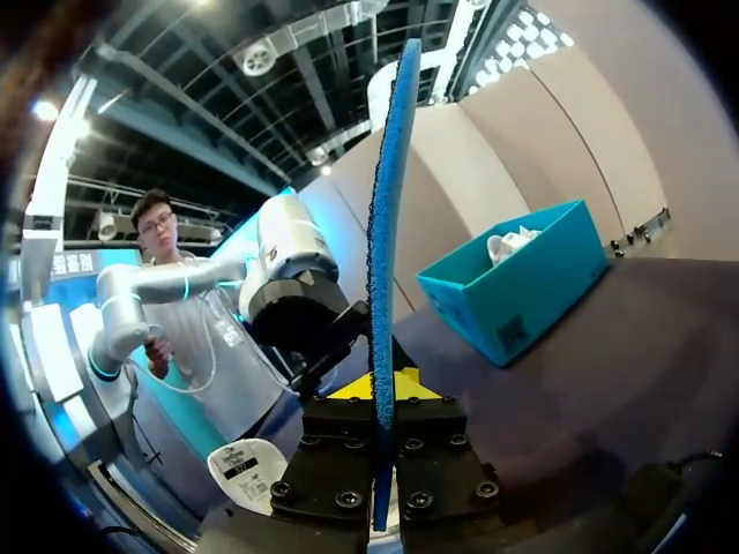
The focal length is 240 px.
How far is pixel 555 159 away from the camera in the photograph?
1444mm

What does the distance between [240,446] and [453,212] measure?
1.654 metres

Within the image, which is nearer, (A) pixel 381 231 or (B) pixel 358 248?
(A) pixel 381 231

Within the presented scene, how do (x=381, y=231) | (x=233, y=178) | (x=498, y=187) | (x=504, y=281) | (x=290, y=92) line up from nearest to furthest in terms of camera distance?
1. (x=381, y=231)
2. (x=504, y=281)
3. (x=498, y=187)
4. (x=290, y=92)
5. (x=233, y=178)

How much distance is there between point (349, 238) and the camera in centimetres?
191.0

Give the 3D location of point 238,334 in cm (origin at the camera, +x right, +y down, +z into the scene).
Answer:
(-57.0, 19.4, 80.6)

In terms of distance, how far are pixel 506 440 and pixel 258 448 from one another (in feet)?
0.794

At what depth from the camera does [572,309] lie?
1.023 ft

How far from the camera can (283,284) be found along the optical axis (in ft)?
0.647

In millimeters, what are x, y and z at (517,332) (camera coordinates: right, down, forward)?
(192, 71, 313)

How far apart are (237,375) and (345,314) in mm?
767

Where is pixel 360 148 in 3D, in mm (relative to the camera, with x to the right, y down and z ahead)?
(-192, -1046, 1664)

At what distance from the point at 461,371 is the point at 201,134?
5.901 m

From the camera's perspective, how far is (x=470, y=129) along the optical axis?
1.658 m

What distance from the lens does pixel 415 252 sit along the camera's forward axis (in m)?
1.791

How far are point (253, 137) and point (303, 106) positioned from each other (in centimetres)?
139.3

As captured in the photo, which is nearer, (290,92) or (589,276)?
(589,276)

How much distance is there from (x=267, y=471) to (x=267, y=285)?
0.552 feet

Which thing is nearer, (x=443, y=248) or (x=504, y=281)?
(x=504, y=281)

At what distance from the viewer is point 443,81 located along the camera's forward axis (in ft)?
14.542

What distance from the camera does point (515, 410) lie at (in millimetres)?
228

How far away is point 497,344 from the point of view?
0.314 metres

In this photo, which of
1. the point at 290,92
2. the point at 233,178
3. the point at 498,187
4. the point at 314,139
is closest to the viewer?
the point at 498,187
